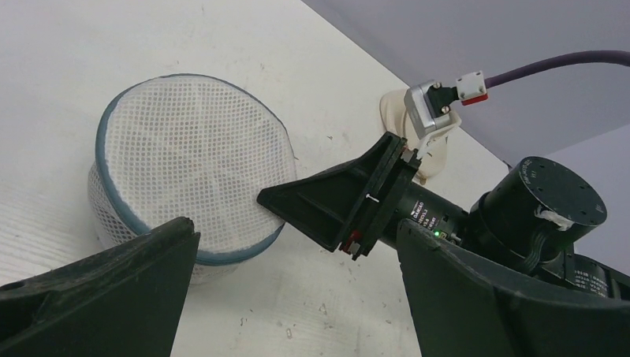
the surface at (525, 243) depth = 21.5 centimeters
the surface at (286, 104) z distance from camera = 53.7 centimeters
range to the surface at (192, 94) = 27.9 centimeters
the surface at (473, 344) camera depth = 7.9 centimeters
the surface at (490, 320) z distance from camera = 7.2 centimeters
